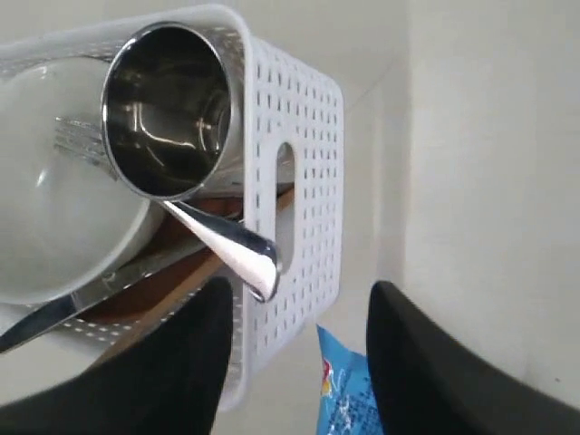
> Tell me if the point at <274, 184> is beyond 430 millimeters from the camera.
no
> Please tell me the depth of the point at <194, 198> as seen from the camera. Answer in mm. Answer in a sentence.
The camera is separated from the point at <194, 198> by 166 millimeters.
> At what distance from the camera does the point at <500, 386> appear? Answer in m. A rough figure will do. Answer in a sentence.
Relative to the camera, the point at <500, 386> sits at a depth of 0.07 meters.
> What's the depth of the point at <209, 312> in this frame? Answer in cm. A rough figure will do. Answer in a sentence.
The point at <209, 312> appears at a camera distance of 9 centimeters.
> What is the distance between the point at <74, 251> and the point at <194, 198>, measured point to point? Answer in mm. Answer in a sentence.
In the real scene, the point at <74, 251> and the point at <194, 198> are separated by 130 millimeters, point to point.
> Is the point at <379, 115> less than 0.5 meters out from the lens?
yes
